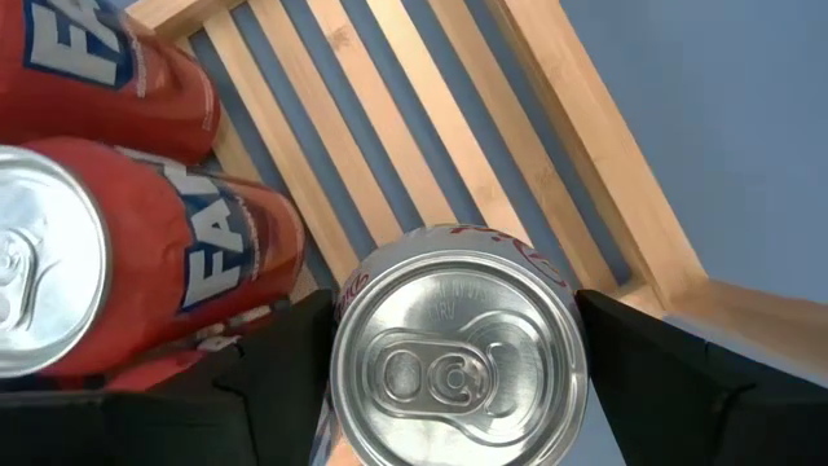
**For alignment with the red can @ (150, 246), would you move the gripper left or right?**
left

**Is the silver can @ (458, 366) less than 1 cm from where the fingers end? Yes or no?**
No

